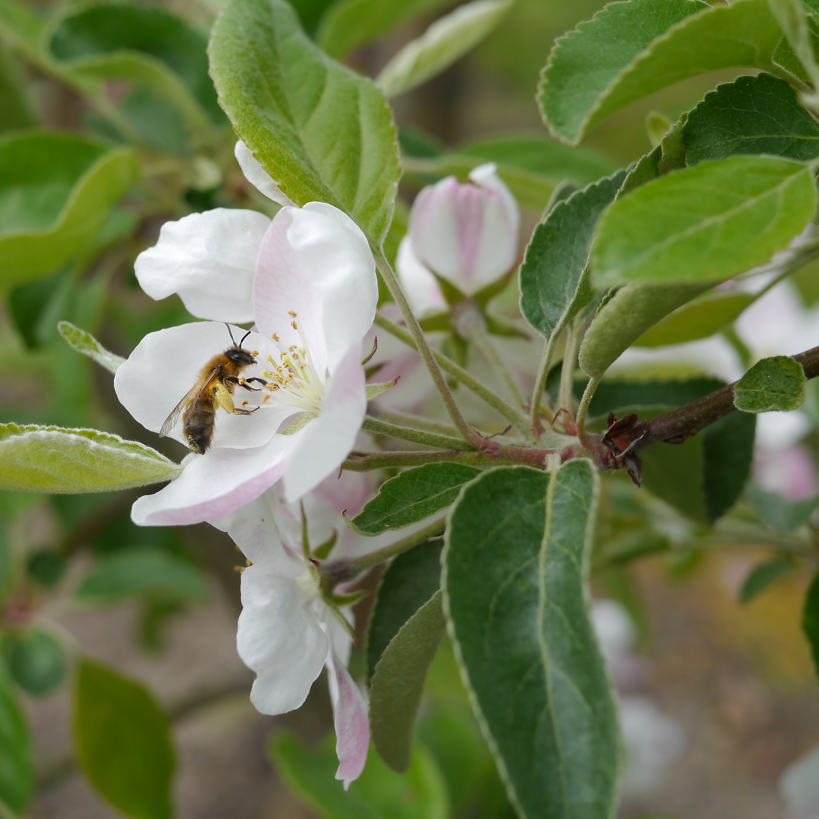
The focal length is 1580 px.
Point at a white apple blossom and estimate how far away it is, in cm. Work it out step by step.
Pixel: (283, 338)
Endpoints: (211, 519), (294, 208)
Apparent size = √((294 - 211)² + (519 - 208)²) = 322 px
Physical size ≈ 3.7 cm
Depth = focal length × physical size / apparent size = 1580 × 3.7 / 322 = 18.2 cm
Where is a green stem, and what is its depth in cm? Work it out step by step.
Pixel: (421, 348)
Endpoints: (374, 252), (475, 446)
Apparent size = √((475 - 374)² + (446 - 252)²) = 219 px
Physical size ≈ 2.6 cm
Depth = focal length × physical size / apparent size = 1580 × 2.6 / 219 = 18.8 cm
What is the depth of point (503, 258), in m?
0.231
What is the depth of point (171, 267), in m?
0.186
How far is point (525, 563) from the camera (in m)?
0.168
